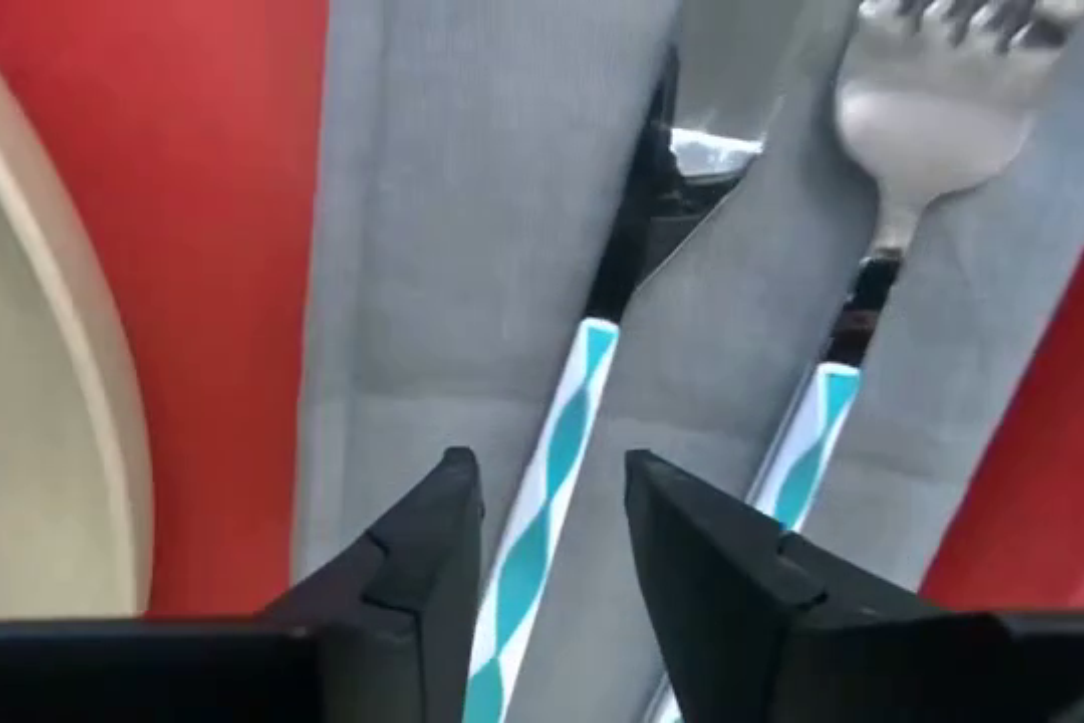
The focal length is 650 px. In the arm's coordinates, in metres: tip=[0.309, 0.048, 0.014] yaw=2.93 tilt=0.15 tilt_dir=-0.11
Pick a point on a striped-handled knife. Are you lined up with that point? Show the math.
Striped-handled knife: pixel (573, 402)
Going straight down, the gripper lands at: (568, 448)
Offset right in the picture ≈ 0.000 m
Offset up in the picture ≈ 0.008 m
Picture right, in the arm's axes = (cos(yaw), sin(yaw)) = (cos(2.93), sin(2.93)) = (-0.978, 0.210)
Picture up, in the arm's axes = (-sin(yaw), cos(yaw)) = (-0.210, -0.978)
Move = offset right × picture right + offset up × picture up = 0.000 × (-0.978, 0.210) + 0.008 × (-0.210, -0.978) = (-0.002, -0.008) m
Target = tip + move = (0.309, 0.048) + (-0.002, -0.008) = (0.307, 0.040) m
Length of the move = √((-0.002)² + (-0.008)²) = 0.008 m
Lined up (within 0.02 m)? 0.008 < 0.02, so yes
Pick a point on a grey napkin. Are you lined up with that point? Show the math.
Grey napkin: pixel (430, 239)
Going straight down, the gripper lands at: (568, 448)
Offset right in the picture ≈ -0.024 m
Offset up in the picture ≈ 0.036 m
Picture right, in the arm's axes = (cos(yaw), sin(yaw)) = (cos(2.93), sin(2.93)) = (-0.978, 0.210)
Picture up, in the arm's axes = (-sin(yaw), cos(yaw)) = (-0.210, -0.978)
Move = offset right × picture right + offset up × picture up = -0.024 × (-0.978, 0.210) + 0.036 × (-0.210, -0.978) = (0.016, -0.040) m
Target = tip + move = (0.309, 0.048) + (0.016, -0.040) = (0.325, 0.008) m
Length of the move = √(0.016² + (-0.040)²) = 0.043 m
Lined up (within 0.02 m)? 0.043 ≥ 0.02, so no
